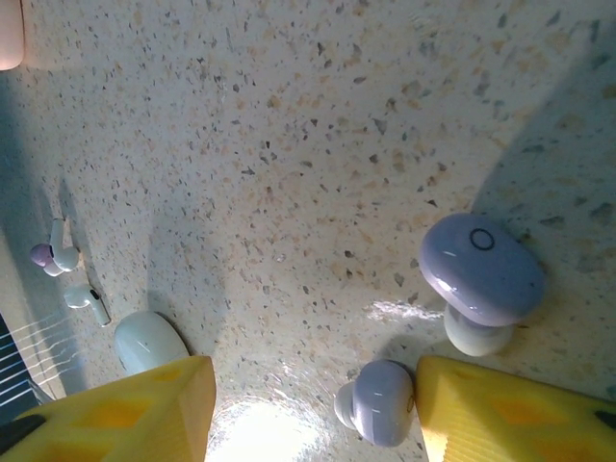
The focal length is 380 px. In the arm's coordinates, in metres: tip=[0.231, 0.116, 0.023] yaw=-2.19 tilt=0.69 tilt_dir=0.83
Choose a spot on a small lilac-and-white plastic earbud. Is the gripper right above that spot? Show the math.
Small lilac-and-white plastic earbud: pixel (378, 401)
Spot straight below the gripper: (351, 342)
Gap right in the picture ≈ 0.015 m
Gap up in the picture ≈ -0.003 m
Picture right, in the arm's axes = (cos(yaw), sin(yaw)) = (cos(-2.19), sin(-2.19)) = (-0.580, -0.814)
Picture up, in the arm's axes = (-sin(yaw), cos(yaw)) = (0.814, -0.580)
Move = gap right × picture right + gap up × picture up = 0.015 × (-0.580, -0.814) + (-0.003) × (0.814, -0.580) = (-0.011, -0.010) m
Goal = tip + move = (0.231, 0.116) + (-0.011, -0.010) = (0.220, 0.106) m
Distance to move = √((-0.011)² + (-0.010)²) = 0.015 m
Lined up (within 0.02 m)? 0.015 < 0.02, so yes
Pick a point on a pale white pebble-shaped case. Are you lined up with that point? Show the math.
Pale white pebble-shaped case: pixel (149, 342)
Spot straight below the gripper: (351, 342)
Gap right in the picture ≈ -0.096 m
Gap up in the picture ≈ -0.038 m
Picture right, in the arm's axes = (cos(yaw), sin(yaw)) = (cos(-2.19), sin(-2.19)) = (-0.580, -0.814)
Picture up, in the arm's axes = (-sin(yaw), cos(yaw)) = (0.814, -0.580)
Move = gap right × picture right + gap up × picture up = -0.096 × (-0.580, -0.814) + (-0.038) × (0.814, -0.580) = (0.025, 0.100) m
Goal = tip + move = (0.231, 0.116) + (0.025, 0.100) = (0.256, 0.216) m
Distance to move = √(0.025² + 0.100²) = 0.103 m
Lined up (within 0.02 m)? 0.103 ≥ 0.02, so no
